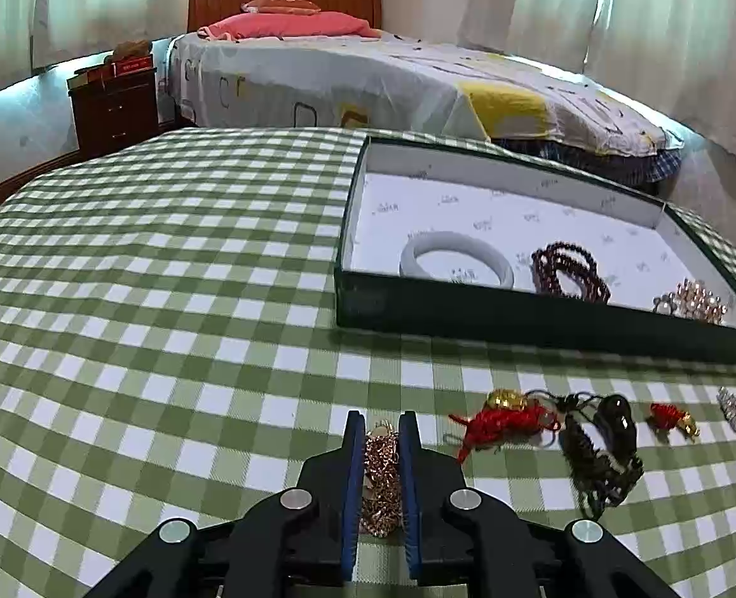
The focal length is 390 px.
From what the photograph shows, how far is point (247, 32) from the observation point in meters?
1.542

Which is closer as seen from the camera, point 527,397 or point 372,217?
point 527,397

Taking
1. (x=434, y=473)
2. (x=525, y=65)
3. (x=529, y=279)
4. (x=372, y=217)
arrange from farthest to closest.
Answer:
1. (x=525, y=65)
2. (x=372, y=217)
3. (x=529, y=279)
4. (x=434, y=473)

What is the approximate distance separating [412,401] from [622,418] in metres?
0.099

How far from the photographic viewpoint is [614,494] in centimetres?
12.6

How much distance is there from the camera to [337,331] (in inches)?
7.55

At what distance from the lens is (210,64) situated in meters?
1.202

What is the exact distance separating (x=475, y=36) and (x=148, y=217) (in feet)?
7.229

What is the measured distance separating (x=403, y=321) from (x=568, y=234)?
202 millimetres

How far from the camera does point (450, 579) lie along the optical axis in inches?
2.25

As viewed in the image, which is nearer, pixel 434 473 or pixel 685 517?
pixel 434 473

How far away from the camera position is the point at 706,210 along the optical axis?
3.973ft

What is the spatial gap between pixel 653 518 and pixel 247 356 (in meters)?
0.201

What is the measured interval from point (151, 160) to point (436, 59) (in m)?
0.736

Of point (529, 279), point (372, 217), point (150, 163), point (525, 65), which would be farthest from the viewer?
point (525, 65)

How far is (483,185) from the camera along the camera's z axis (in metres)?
0.347

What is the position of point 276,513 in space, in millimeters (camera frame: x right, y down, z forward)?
(-18, 41, 66)

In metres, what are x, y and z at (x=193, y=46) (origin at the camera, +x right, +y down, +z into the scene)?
(-0.806, -1.178, 1.399)

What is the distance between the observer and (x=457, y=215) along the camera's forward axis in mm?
296

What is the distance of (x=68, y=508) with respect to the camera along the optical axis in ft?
0.339

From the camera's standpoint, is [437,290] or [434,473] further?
[437,290]

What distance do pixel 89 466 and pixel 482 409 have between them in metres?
0.172

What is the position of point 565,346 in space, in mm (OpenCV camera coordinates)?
(108, 25, 194)
